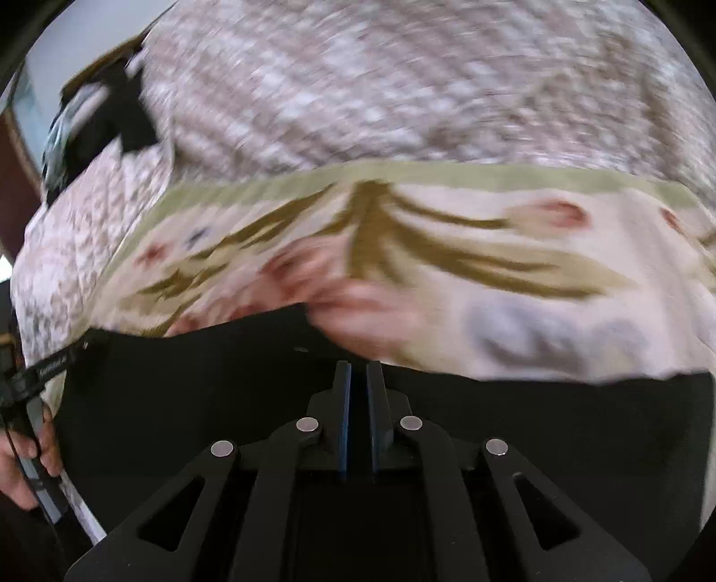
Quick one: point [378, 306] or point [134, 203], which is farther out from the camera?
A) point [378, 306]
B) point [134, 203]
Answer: B) point [134, 203]
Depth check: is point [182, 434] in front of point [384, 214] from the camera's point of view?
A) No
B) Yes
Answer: B) Yes
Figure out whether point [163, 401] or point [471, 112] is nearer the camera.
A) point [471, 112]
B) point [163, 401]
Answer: B) point [163, 401]
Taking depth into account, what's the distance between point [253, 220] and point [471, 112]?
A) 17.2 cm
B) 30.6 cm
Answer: B) 30.6 cm
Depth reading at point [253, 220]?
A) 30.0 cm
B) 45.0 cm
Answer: A) 30.0 cm
